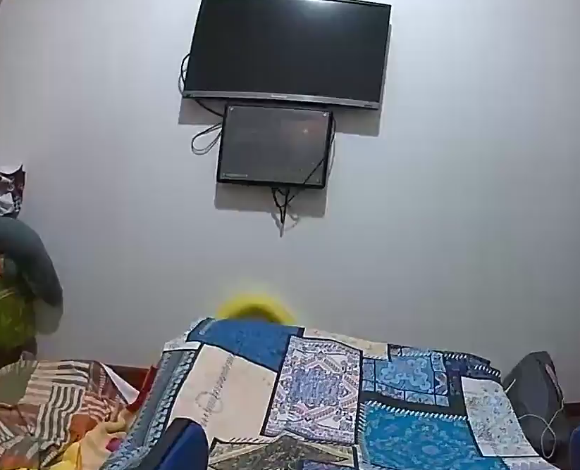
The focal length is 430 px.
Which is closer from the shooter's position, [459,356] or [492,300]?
[459,356]

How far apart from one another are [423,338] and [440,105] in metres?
0.936

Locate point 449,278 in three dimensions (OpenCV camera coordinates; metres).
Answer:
(0.626, 0.164, 1.613)

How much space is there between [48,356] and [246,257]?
1.045 m

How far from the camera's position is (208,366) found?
2.636 ft

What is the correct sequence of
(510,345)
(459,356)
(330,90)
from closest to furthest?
(459,356), (330,90), (510,345)

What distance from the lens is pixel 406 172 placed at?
5.203 ft

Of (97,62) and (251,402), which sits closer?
(251,402)

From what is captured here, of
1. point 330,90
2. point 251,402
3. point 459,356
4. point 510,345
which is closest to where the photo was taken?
point 251,402

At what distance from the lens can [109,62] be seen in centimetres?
160.0

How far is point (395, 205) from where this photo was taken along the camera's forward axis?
1598mm

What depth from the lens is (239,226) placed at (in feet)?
5.353

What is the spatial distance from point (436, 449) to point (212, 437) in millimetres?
392

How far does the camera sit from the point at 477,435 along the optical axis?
0.700 meters

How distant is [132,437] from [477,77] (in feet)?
5.440

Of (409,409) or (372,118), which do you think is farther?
(372,118)

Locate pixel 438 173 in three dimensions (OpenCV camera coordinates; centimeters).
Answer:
(55.7, -24.6, 158.1)

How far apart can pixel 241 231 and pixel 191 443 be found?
5.042 ft

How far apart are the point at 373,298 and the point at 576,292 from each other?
3.048 feet

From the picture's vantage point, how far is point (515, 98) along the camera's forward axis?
5.053ft

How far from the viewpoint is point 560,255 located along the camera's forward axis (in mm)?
1582

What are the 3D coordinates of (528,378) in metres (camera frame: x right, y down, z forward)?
(0.942, 0.564, 1.471)

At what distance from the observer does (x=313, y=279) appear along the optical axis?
5.374 ft
